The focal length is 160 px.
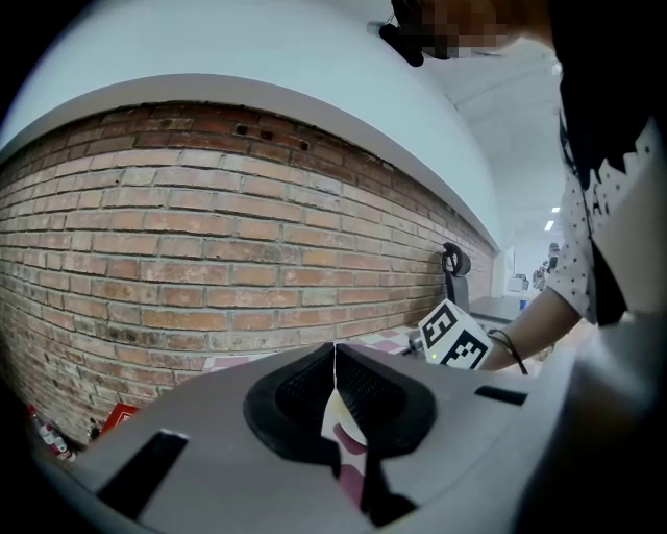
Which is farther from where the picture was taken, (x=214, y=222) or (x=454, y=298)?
(x=454, y=298)

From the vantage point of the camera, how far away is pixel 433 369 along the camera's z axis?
6.5 cm

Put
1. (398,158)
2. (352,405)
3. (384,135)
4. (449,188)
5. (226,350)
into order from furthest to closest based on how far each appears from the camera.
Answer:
(449,188) → (398,158) → (384,135) → (226,350) → (352,405)

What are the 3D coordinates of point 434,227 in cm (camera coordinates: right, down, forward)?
(57.9, -22.4, 79.3)

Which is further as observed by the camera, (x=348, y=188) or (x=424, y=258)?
(x=424, y=258)

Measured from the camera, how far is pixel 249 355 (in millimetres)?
369

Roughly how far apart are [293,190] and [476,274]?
6.064 feet

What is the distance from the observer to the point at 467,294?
2.537 feet

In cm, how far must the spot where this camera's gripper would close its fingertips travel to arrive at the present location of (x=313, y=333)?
39.0

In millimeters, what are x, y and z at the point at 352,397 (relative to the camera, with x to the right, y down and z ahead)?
(13, 82, 81)

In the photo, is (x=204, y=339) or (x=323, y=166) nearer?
(x=204, y=339)

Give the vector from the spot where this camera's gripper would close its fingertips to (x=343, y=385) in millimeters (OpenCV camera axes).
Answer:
(-1, 26, -19)

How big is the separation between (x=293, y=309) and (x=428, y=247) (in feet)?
2.435

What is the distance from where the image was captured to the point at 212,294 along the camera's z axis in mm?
332

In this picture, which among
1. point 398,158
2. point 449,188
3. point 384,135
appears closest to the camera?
point 384,135

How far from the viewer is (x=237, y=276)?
0.361 meters

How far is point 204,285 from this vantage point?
1.063 feet

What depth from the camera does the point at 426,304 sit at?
30.20 inches

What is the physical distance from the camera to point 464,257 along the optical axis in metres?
0.658

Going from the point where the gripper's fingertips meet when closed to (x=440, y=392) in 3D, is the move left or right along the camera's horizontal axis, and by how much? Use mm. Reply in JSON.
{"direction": "right", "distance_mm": 36}

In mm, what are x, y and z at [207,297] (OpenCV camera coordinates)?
(-308, 76, 327)

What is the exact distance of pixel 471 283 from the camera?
3.919 feet

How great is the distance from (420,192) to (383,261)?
48.1cm

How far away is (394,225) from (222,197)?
2.014 ft

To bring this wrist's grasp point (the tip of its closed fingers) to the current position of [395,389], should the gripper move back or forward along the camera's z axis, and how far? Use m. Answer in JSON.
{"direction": "back", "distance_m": 0.053}

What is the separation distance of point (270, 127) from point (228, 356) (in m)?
0.676

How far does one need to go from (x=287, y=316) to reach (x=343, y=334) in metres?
0.210
